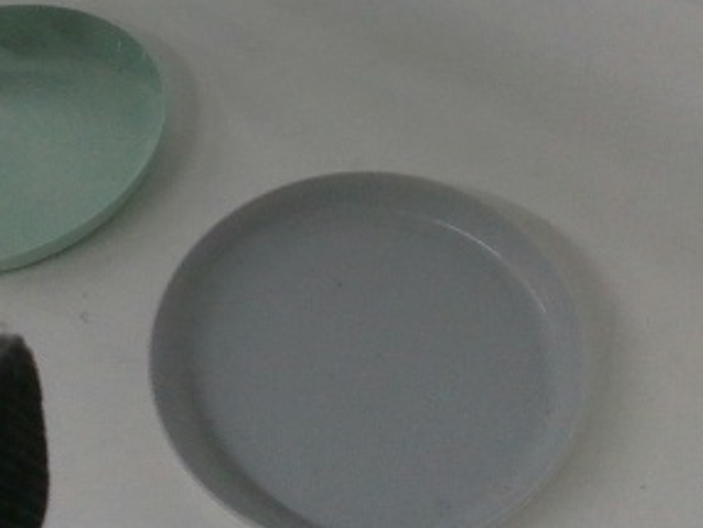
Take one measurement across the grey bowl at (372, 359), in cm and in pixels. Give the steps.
Actual span ≈ 18.8 cm
Opposite edges: (167, 289), (576, 438)
Span in pixels = √((576 − 167)² + (438 − 289)²) = 435 px
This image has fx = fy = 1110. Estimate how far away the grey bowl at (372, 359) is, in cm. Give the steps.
Depth = focal length × actual span ÷ span in pixels = 1110 × 18.8 ÷ 435 = 48.0 cm
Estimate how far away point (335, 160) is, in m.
0.57
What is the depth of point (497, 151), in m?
0.57
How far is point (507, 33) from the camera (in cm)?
63.7
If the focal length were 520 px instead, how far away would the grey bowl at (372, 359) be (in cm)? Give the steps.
Depth = focal length × actual span ÷ span in pixels = 520 × 18.8 ÷ 435 = 22.5 cm
